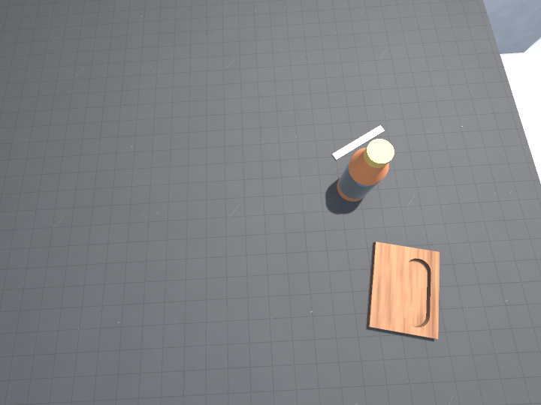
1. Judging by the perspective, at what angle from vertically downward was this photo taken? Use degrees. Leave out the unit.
15
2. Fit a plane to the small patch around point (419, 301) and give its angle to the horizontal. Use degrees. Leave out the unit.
0
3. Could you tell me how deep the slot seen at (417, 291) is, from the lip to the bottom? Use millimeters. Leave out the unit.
10
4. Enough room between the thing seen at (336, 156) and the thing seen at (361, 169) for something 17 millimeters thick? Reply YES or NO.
YES
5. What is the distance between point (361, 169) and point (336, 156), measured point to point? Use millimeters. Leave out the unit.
114
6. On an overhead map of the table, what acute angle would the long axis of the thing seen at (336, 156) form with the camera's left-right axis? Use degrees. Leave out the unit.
32
